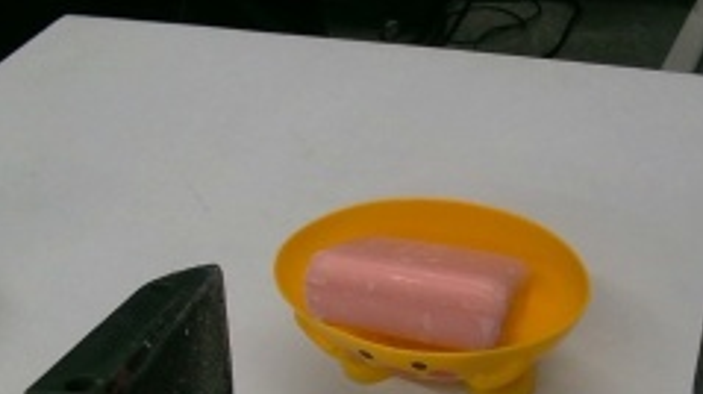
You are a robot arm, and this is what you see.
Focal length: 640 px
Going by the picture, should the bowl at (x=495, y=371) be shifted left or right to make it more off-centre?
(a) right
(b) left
(a) right

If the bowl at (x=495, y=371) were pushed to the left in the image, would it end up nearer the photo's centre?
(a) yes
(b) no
(a) yes

